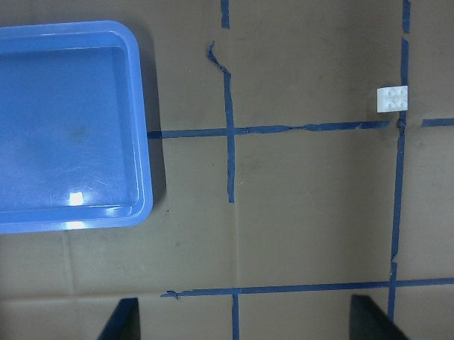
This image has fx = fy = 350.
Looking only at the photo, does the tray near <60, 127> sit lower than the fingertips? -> no
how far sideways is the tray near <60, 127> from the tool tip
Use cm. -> 23.0 cm left
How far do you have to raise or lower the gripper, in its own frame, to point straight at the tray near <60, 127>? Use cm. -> 9.3 cm up
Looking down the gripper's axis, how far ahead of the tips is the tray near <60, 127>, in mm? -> 330 mm
